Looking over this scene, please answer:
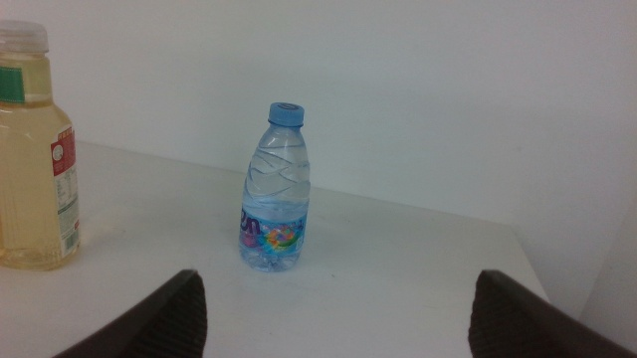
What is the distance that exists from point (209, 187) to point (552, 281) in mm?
536

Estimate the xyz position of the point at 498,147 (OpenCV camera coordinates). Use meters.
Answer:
(0.251, -0.044, 0.631)

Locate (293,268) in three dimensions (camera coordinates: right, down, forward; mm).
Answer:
(-26, 93, 473)

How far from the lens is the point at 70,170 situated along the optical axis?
15.39 inches

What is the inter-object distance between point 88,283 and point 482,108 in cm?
51.2

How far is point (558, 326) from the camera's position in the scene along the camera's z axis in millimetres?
86

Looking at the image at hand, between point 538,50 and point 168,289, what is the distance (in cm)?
60.0

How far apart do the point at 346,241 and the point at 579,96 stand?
35.9 centimetres

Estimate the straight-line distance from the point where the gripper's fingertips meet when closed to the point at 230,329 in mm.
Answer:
285

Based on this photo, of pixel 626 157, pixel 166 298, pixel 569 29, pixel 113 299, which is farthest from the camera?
pixel 626 157

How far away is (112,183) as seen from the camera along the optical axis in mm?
586

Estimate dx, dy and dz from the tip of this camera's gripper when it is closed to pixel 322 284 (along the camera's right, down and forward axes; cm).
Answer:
(-0.2, 7.5, 33.7)

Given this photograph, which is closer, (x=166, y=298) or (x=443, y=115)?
(x=166, y=298)

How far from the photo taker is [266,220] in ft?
1.40

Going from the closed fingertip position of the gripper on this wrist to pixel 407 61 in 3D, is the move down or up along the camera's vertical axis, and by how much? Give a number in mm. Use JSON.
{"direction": "up", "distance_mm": 189}

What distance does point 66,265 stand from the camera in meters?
0.42

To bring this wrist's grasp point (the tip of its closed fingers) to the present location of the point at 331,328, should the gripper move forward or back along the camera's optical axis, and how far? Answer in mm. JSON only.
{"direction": "forward", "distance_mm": 280}

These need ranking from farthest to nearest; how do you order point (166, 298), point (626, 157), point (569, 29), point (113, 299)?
point (626, 157) → point (569, 29) → point (113, 299) → point (166, 298)

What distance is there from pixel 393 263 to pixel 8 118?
396 millimetres

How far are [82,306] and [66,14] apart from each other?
1.491 ft

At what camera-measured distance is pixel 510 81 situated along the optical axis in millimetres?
595

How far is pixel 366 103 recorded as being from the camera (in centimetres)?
62.9

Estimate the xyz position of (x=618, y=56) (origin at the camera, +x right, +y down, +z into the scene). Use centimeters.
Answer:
(37.7, -15.5, 56.7)

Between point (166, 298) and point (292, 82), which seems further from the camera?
point (292, 82)

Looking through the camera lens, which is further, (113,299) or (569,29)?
(569,29)

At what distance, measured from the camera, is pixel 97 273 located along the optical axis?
415 millimetres

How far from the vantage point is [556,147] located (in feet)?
2.03
